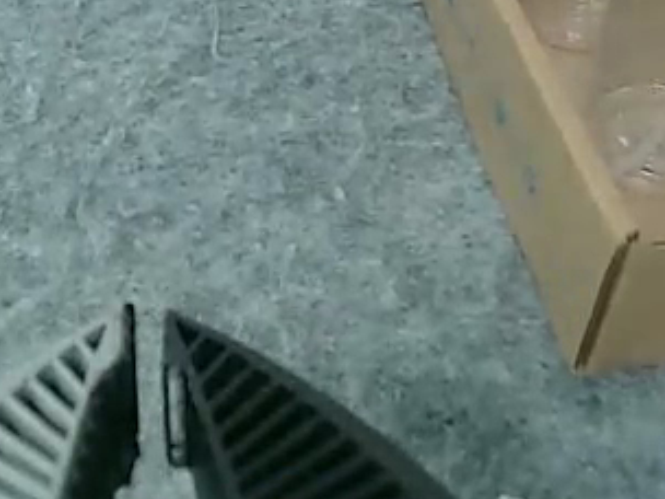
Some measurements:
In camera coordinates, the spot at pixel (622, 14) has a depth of 24 cm.
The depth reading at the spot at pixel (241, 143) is 28 cm.
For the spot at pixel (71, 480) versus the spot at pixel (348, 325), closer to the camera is the spot at pixel (71, 480).
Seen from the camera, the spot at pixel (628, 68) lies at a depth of 25 cm.
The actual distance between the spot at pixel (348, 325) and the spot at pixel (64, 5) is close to 16 cm.
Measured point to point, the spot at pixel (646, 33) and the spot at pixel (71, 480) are 18 cm apart.
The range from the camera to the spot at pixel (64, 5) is 32 cm.
